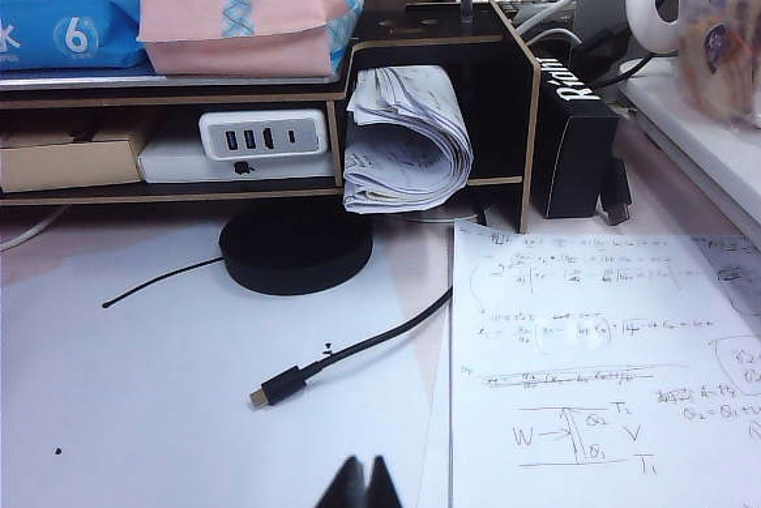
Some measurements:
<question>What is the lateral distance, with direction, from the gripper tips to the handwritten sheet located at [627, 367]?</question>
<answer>0.110 m to the right</answer>
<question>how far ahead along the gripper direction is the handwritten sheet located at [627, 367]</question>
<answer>0.167 m</answer>
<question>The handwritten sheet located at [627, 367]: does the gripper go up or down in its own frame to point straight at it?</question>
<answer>down</answer>
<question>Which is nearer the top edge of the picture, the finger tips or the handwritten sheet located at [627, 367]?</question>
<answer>the handwritten sheet located at [627, 367]</answer>
